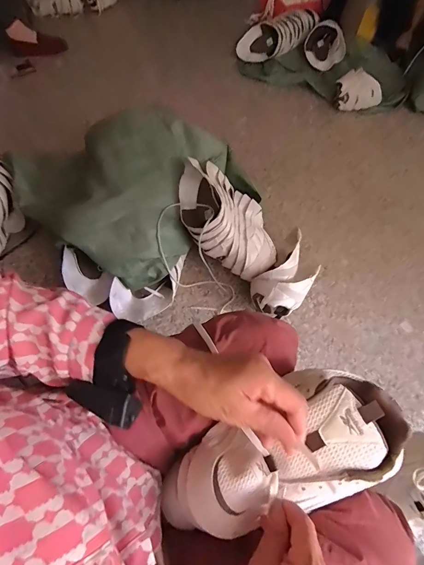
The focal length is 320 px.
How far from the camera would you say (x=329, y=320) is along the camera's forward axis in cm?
88.7

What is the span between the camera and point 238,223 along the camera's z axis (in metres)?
0.81

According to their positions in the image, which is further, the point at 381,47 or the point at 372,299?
the point at 381,47

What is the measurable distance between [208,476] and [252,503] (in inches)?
2.00

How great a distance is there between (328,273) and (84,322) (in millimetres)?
819

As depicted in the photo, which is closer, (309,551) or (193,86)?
(309,551)

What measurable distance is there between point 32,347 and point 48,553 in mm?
163

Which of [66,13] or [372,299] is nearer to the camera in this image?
[372,299]

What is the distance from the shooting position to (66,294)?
0.31m

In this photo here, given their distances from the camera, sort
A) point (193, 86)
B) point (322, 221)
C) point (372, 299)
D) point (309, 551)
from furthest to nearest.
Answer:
point (193, 86) > point (322, 221) > point (372, 299) > point (309, 551)

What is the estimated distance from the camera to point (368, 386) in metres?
0.35

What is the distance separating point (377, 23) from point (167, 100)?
1012 mm

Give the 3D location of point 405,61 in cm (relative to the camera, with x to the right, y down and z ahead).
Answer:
(91.3, -104.6, 149.7)

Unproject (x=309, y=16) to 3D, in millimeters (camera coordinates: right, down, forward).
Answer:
(449, -1218, 1453)

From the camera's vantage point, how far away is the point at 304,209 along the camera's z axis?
3.496ft

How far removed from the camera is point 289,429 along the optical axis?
10.92 inches

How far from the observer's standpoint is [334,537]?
1.024ft

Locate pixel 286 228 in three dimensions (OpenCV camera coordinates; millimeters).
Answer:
(240, -173, 1015)

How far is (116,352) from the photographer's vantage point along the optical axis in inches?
11.27

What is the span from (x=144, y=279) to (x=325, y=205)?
0.68 metres

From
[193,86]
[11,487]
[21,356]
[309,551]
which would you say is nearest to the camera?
[11,487]

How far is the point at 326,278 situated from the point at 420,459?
50.2cm

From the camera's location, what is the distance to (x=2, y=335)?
28.5 cm
